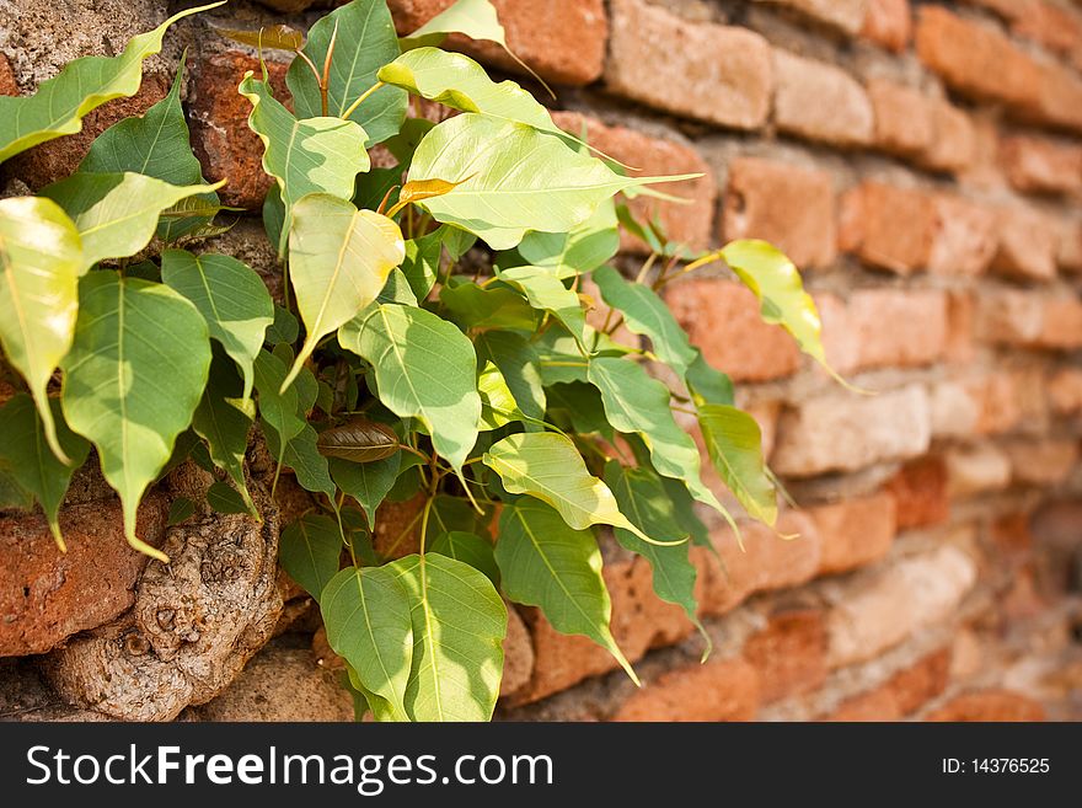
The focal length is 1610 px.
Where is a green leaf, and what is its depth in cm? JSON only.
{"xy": [512, 180], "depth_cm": 87.2}
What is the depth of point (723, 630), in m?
1.305
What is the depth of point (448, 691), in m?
0.882
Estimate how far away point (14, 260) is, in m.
0.769
